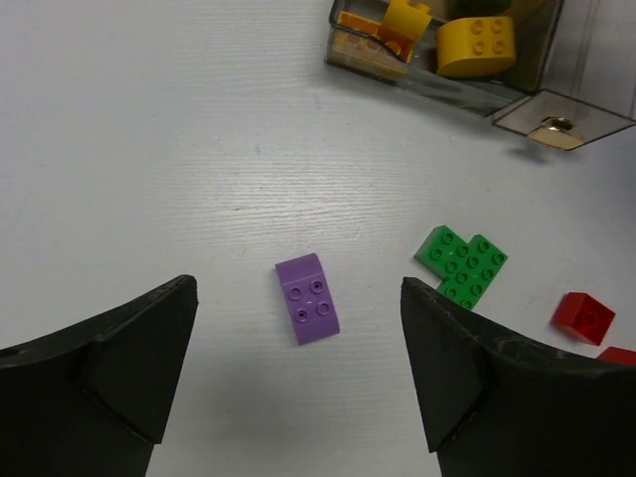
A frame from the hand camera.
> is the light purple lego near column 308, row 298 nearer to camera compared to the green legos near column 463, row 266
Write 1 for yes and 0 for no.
1
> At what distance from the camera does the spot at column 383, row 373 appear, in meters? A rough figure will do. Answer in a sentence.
From the viewpoint of this photo, the spot at column 383, row 373 is 0.31 m away.
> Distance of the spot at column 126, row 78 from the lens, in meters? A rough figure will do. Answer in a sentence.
From the lens, the spot at column 126, row 78 is about 0.31 m away.
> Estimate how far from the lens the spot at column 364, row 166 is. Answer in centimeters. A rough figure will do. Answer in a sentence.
The spot at column 364, row 166 has a depth from the camera of 33 cm.
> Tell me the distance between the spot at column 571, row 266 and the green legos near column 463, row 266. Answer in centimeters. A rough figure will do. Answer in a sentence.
The straight-line distance between the spot at column 571, row 266 and the green legos near column 463, row 266 is 11 cm.
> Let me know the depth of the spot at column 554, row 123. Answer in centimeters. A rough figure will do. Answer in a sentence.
The spot at column 554, row 123 has a depth from the camera of 31 cm.
